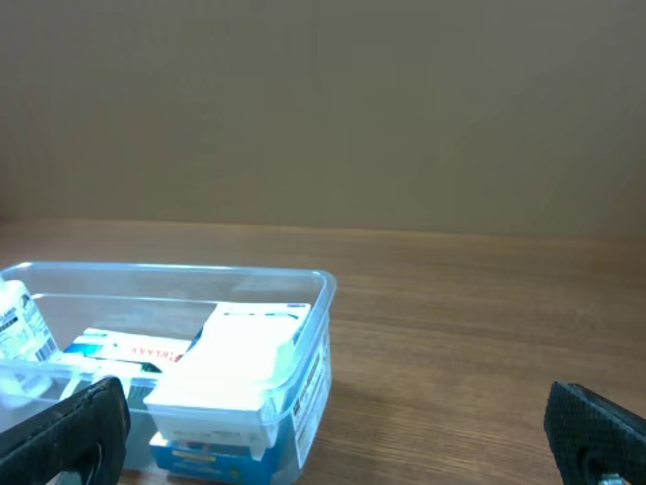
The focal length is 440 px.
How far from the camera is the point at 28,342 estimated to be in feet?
1.213

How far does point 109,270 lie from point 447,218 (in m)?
0.422

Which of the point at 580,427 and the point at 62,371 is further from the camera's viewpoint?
the point at 62,371

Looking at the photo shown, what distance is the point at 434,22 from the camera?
0.493 metres

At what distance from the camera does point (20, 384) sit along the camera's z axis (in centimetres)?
29.2

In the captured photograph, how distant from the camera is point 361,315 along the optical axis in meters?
0.454

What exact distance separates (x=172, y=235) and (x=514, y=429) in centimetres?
57.8

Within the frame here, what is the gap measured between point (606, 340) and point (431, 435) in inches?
7.58

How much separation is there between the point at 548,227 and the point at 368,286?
10.33 inches

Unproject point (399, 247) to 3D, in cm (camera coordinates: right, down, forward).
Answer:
(10.3, 0.6, 58.4)

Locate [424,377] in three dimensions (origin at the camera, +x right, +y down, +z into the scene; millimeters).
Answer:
(86, 113, 361)

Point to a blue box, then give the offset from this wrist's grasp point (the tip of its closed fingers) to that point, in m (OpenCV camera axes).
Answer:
(213, 451), offset (-0.071, 0.092, 0.172)

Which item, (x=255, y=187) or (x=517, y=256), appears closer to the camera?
(x=517, y=256)

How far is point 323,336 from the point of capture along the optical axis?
0.329 meters

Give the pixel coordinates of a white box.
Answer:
(238,357)

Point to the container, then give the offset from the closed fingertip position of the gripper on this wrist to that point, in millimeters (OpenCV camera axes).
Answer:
(164, 270), offset (-143, -10, 295)

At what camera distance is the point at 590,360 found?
13.87 inches

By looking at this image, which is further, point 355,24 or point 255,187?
point 255,187

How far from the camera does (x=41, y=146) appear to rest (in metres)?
0.791

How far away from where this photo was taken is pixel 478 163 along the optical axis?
0.553m
